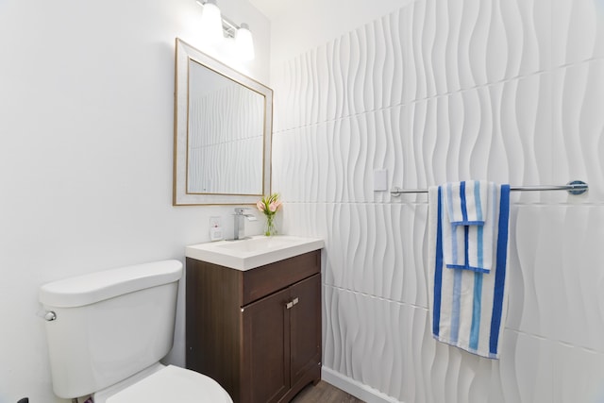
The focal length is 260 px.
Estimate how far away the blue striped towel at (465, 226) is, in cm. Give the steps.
Edge pixels: (469, 180), (469, 270)
True span ≈ 35.9 cm
Apparent span = 270 - 180 = 90 px
Distance from the camera = focal length * true span / apparent span = 260 * 35.9 / 90 = 103.7 cm
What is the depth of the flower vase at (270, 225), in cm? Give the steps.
Edge pixels: (270, 214), (270, 236)
True span ≈ 15.2 cm
Apparent span = 236 - 214 = 22 px
Distance from the camera = focal length * true span / apparent span = 260 * 15.2 / 22 = 179.6 cm
